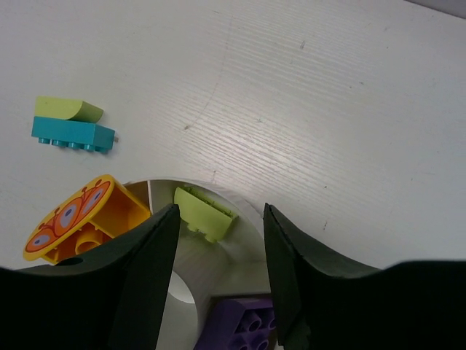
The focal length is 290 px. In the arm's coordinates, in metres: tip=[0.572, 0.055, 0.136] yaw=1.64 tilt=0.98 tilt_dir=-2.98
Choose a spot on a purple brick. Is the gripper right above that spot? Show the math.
Purple brick: pixel (240, 324)
Going straight down, the gripper lands at: (229, 210)
Offset right in the image ≈ 0.010 m
Offset up in the image ≈ -0.059 m
Image right, in the arm's axes = (cos(yaw), sin(yaw)) = (cos(1.64), sin(1.64)) = (-0.069, 0.998)
Image up, in the arm's axes = (-sin(yaw), cos(yaw)) = (-0.998, -0.069)
Move = offset right · image right + offset up · image up = 0.010 · (-0.069, 0.998) + (-0.059) · (-0.998, -0.069) = (0.058, 0.014) m
New position = tip + move = (0.572, 0.055) + (0.058, 0.014) = (0.630, 0.069) m
Length of the move = √(0.058² + 0.014²) = 0.060 m
Lined up (within 0.02 m)? 0.060 ≥ 0.02, so no
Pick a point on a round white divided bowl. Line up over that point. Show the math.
Round white divided bowl: pixel (194, 281)
Going straight down, the gripper lands at: (229, 210)
Offset right in the image ≈ -0.015 m
Offset up in the image ≈ -0.037 m
Image right, in the arm's axes = (cos(yaw), sin(yaw)) = (cos(1.64), sin(1.64)) = (-0.069, 0.998)
Image up, in the arm's axes = (-sin(yaw), cos(yaw)) = (-0.998, -0.069)
Move = offset right · image right + offset up · image up = -0.015 · (-0.069, 0.998) + (-0.037) · (-0.998, -0.069) = (0.038, -0.012) m
New position = tip + move = (0.572, 0.055) + (0.038, -0.012) = (0.610, 0.043) m
Length of the move = √(0.038² + (-0.012)²) = 0.040 m
Lined up to begin with (within 0.02 m)? 0.040 ≥ 0.02, so no
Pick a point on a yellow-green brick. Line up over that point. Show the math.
Yellow-green brick: pixel (49, 107)
Going straight down, the gripper lands at: (229, 210)
Offset right in the image ≈ -0.177 m
Offset up in the image ≈ 0.090 m
Image right, in the arm's axes = (cos(yaw), sin(yaw)) = (cos(1.64), sin(1.64)) = (-0.069, 0.998)
Image up, in the arm's axes = (-sin(yaw), cos(yaw)) = (-0.998, -0.069)
Move = offset right · image right + offset up · image up = -0.177 · (-0.069, 0.998) + 0.090 · (-0.998, -0.069) = (-0.078, -0.183) m
New position = tip + move = (0.572, 0.055) + (-0.078, -0.183) = (0.494, -0.128) m
Length of the move = √((-0.078)² + (-0.183)²) = 0.199 m
Lined up to begin with (within 0.02 m)? 0.199 ≥ 0.02, so no
